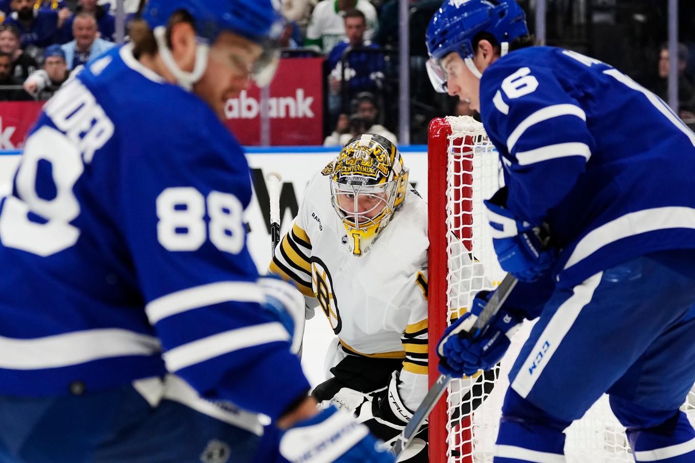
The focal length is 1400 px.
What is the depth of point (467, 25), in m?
2.979
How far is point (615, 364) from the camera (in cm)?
275.6
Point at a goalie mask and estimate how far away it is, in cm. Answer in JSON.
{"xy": [366, 188], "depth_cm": 339.5}
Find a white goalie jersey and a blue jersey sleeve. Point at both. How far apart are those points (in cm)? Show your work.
White goalie jersey: at (368, 283), depth ≈ 343.9 cm
Blue jersey sleeve: at (204, 263), depth ≈ 210.0 cm
Gap in the image plane ≈ 27.7 cm
Depth gap = 343.9 - 210.0 = 133.9 cm
Total distance = √(gap in the image plane² + depth gap²) = √(27.7² + 133.9²) = 136.7 cm
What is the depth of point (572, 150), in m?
2.678
